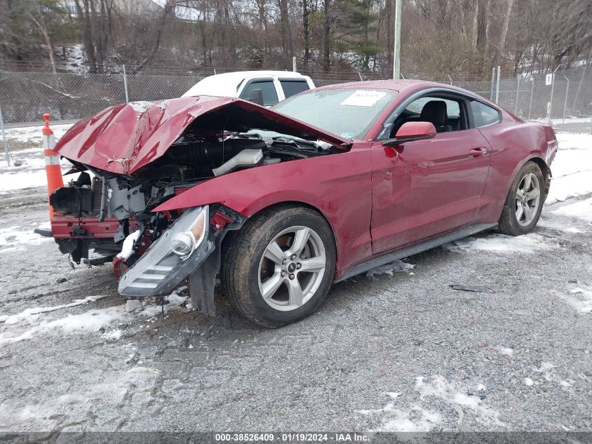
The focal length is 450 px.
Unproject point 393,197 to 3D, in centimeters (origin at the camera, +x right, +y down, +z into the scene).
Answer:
(75, -19, 346)

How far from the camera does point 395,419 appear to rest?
83.0 inches

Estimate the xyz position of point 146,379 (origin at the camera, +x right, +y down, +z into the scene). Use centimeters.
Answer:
(-82, 86, 247)

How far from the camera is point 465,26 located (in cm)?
2979

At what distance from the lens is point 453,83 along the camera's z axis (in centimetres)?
2016

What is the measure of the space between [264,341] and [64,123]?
16439mm

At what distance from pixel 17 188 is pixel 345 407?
8.26 meters

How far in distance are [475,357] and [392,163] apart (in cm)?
150

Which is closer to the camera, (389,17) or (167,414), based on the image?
(167,414)

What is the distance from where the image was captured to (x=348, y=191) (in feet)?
10.4

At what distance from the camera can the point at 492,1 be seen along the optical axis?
29.6 metres

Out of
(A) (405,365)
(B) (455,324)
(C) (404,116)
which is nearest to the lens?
(A) (405,365)

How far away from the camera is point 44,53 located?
2496 cm

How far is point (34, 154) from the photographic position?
12.2 m

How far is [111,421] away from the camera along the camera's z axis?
2142 millimetres

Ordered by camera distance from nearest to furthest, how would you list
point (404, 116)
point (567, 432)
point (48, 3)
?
point (567, 432), point (404, 116), point (48, 3)

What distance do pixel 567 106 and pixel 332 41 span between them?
49.8 ft

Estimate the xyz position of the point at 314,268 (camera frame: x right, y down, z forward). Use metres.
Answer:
(0.13, 0.31, 3.05)

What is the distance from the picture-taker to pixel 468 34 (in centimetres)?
2832

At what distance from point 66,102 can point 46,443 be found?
1980cm

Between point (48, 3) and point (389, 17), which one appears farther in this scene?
point (389, 17)

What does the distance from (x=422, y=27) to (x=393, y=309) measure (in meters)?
33.5

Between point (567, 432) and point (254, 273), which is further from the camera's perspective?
point (254, 273)
